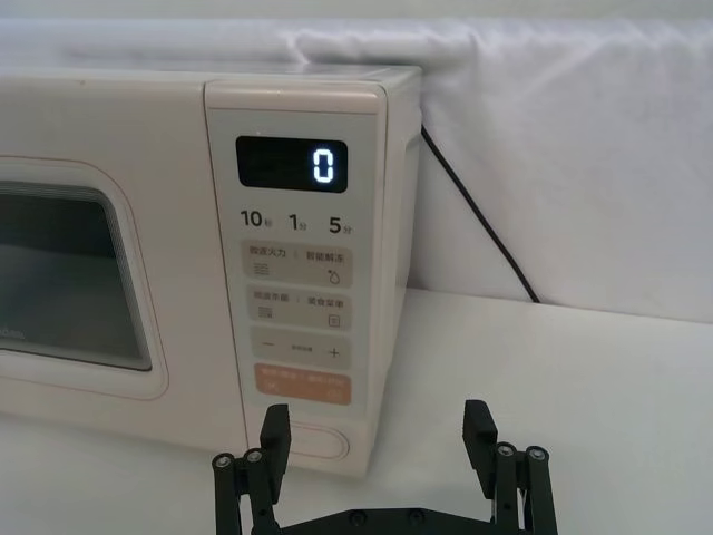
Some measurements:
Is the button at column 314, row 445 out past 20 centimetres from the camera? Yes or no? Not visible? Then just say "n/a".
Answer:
yes
